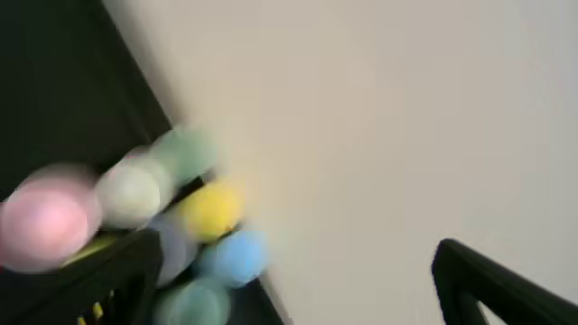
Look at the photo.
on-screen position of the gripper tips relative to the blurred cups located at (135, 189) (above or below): Below.
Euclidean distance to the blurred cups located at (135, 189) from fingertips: 315 mm.
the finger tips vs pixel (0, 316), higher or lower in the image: Higher.
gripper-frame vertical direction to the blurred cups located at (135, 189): Down.
